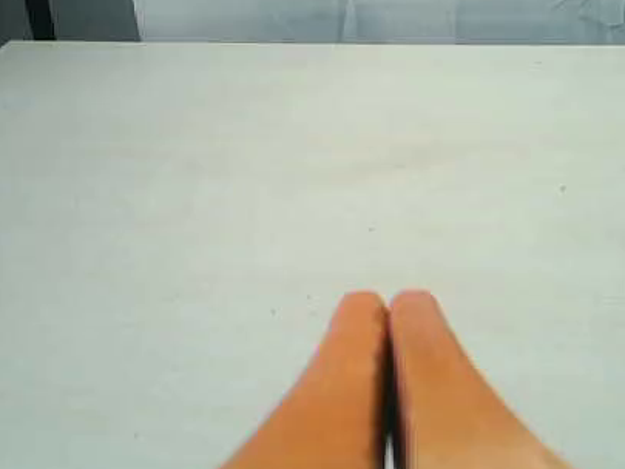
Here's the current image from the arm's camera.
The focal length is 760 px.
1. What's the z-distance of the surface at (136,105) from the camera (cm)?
About 60.4 centimeters
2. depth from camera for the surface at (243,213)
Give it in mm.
About 473 millimeters
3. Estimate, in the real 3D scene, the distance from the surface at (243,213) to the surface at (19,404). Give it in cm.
About 16.4 centimeters
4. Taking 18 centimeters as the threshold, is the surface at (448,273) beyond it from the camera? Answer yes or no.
Yes
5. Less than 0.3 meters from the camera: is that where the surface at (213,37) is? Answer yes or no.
No
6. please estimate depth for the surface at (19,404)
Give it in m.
About 0.364 meters
